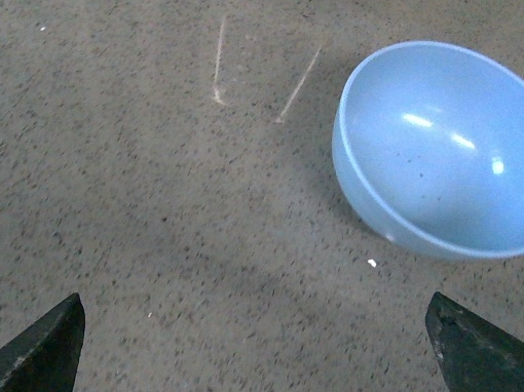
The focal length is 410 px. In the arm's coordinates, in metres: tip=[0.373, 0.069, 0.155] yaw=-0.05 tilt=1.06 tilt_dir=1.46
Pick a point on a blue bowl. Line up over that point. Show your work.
Blue bowl: at (437, 143)
Where the gripper would land: (197, 386)
Gap right in the picture ~ 0.158 m
Gap up in the picture ~ 0.156 m
Picture right, in the arm's axes = (cos(yaw), sin(yaw)) = (cos(-0.05), sin(-0.05)) = (0.999, -0.050)
Picture up, in the arm's axes = (-sin(yaw), cos(yaw)) = (0.050, 0.999)
Move = gap right * picture right + gap up * picture up = 0.158 * (0.999, -0.050) + 0.156 * (0.050, 0.999) = (0.166, 0.148) m
Goal = tip + move = (0.373, 0.069) + (0.166, 0.148) = (0.539, 0.217) m
Length of the move = sqrt(0.166**2 + 0.148**2) = 0.222 m
Lined up already (within 0.02 m)? 0.222 >= 0.02, so no
